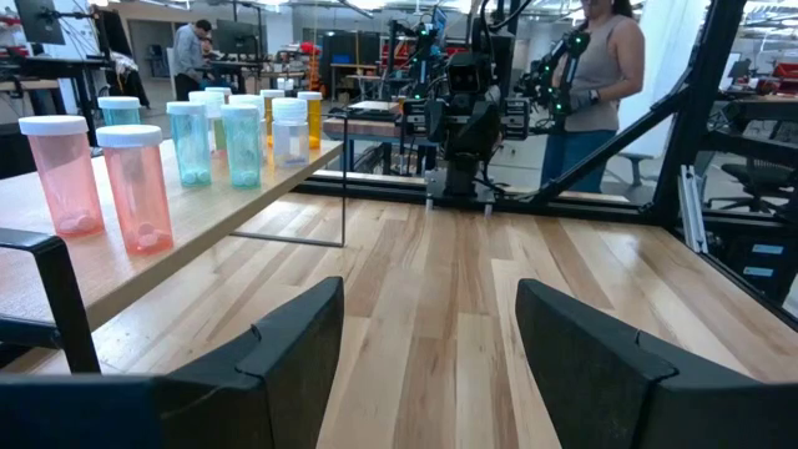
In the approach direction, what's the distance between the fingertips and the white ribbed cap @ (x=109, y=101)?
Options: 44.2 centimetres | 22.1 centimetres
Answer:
22.1 centimetres
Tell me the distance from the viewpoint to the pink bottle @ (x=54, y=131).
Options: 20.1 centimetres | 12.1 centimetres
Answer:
20.1 centimetres
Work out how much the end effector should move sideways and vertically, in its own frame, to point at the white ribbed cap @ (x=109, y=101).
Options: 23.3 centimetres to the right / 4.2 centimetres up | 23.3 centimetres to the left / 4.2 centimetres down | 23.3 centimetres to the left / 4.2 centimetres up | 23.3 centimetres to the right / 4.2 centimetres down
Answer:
23.3 centimetres to the left / 4.2 centimetres up
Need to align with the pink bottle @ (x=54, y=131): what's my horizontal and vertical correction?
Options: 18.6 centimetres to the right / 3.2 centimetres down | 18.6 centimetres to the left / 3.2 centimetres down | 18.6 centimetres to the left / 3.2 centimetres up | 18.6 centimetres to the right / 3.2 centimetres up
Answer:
18.6 centimetres to the left / 3.2 centimetres up
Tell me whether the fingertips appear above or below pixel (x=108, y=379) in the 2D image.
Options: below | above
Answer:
above
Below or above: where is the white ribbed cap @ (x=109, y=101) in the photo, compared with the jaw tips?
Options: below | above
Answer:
above
